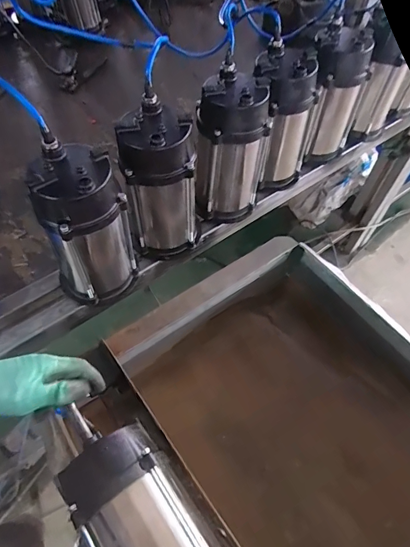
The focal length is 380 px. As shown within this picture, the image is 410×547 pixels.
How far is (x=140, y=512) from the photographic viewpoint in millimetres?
410

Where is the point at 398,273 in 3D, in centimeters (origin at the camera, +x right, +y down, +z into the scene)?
(81.2, -0.1, 164.0)

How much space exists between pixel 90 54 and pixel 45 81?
17.5 centimetres

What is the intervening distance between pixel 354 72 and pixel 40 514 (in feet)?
4.589

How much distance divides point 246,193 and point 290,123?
0.157 metres

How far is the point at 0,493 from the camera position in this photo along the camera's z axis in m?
1.137

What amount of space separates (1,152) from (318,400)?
979 mm

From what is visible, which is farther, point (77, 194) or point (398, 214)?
point (398, 214)

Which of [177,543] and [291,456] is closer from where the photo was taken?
[177,543]

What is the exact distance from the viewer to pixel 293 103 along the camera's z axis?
690 millimetres

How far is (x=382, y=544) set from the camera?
658mm

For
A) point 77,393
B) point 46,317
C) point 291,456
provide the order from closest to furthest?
point 77,393 → point 46,317 → point 291,456

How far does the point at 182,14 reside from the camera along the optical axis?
1218mm

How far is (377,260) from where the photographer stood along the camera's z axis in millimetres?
1673

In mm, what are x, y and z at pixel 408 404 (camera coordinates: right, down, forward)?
(389, 251, 749)

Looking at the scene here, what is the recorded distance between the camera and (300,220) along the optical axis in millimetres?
1734

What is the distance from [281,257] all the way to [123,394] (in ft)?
1.308

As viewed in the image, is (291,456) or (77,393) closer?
(77,393)

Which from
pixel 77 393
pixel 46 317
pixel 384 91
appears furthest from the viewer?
pixel 384 91

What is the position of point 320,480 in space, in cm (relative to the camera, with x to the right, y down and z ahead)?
(21.9, 39.3, 73.6)

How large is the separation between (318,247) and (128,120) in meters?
1.124

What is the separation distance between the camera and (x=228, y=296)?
0.731 m

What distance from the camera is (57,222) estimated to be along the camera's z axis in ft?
1.672
